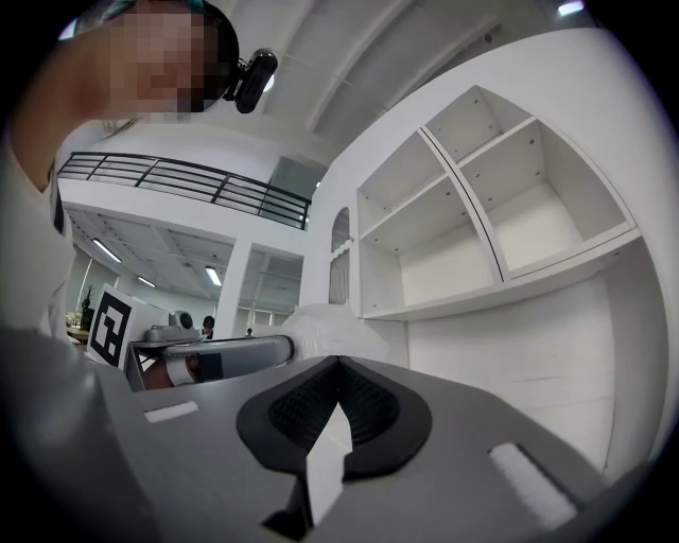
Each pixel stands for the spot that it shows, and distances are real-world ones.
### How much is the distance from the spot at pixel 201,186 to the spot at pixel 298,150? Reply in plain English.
It comes to 7.5 ft.

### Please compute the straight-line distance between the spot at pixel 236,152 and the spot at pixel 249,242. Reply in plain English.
~8.5 ft

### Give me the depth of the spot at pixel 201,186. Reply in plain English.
About 7.0 ft.

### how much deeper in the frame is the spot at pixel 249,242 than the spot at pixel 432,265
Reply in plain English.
Just about 4.7 ft.

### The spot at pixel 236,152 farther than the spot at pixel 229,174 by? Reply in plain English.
About 1.2 ft further away.

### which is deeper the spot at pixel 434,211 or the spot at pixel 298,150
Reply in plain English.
I think the spot at pixel 298,150.

